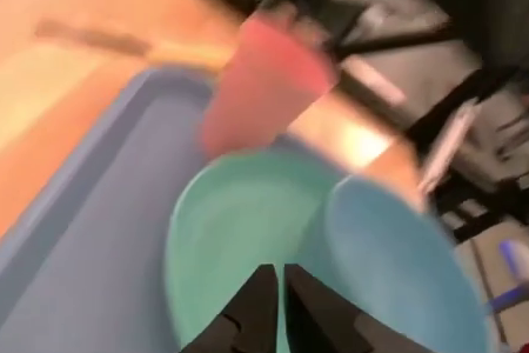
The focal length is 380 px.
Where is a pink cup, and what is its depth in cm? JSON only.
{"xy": [246, 106], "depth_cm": 28.0}
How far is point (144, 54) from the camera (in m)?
0.374
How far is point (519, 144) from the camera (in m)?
4.197
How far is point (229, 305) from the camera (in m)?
0.079
